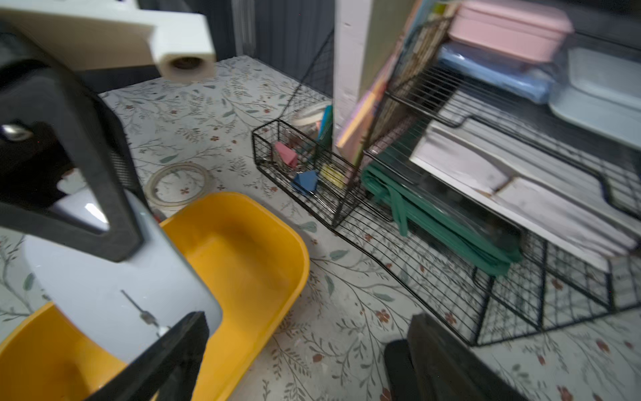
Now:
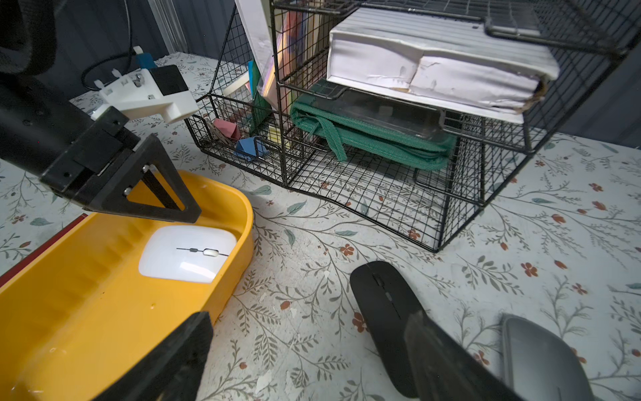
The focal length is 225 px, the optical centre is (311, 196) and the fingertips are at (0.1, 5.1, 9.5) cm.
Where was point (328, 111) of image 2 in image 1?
[399, 182]
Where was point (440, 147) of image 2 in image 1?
[507, 258]
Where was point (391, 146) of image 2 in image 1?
[454, 236]
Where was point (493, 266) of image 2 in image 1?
[528, 380]
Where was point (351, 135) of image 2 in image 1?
[416, 211]
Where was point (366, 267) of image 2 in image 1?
[404, 344]
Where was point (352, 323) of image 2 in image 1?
[379, 398]
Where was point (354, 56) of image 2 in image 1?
[445, 150]
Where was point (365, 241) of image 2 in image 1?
[401, 311]
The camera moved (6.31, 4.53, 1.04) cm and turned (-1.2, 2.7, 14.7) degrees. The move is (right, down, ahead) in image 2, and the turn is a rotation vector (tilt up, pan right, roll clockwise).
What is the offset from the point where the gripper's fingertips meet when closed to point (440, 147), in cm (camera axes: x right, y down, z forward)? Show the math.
Match in image 1: (507, 258)
Lens distortion: small
With the camera's turn undone = (507, 258) rotated by (1.2, -2.7, -14.7) degrees = (497, 203)
Parallax in x = 497 − 440 = 57 px
Pixels from centre = 497 − 311 = 186 px
Depth = (focal length × move right − pixels from centre × move ahead) / parallax = (225 × 6.31 − 186 × 1.04) / 57 = (1419.75 − 193.44) / 57 = 1226.31 / 57 = 21.5 cm
Right of the camera ≈ 12.4 cm
Down from the camera ≈ -4.4 cm
Offset = (right, down, depth) − fingertips = (12.4, -4.4, 21.5) − (0.1, 5.1, 9.5) = (12.3, -9.5, 12.0) cm
Between the fingers? no
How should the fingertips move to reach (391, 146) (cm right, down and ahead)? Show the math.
Match in image 1: (454, 236)
Lens distortion: small
With the camera's turn undone = (454, 236) rotated by (1.2, -2.7, -14.7) degrees = (444, 195)
Parallax in x = 444 − 391 = 53 px
Pixels from centre = 444 − 311 = 133 px
Depth = (focal length × move right − pixels from centre × move ahead) / parallax = (225 × 6.31 − 133 × 1.04) / 53 = (1419.75 − 138.32) / 53 = 1281.43 / 53 = 24.2 cm
Right of the camera ≈ 8.7 cm
Down from the camera ≈ -5.0 cm
Offset = (right, down, depth) − fingertips = (8.7, -5.0, 24.2) − (0.1, 5.1, 9.5) = (8.6, -10.1, 14.7) cm
Between the fingers? no
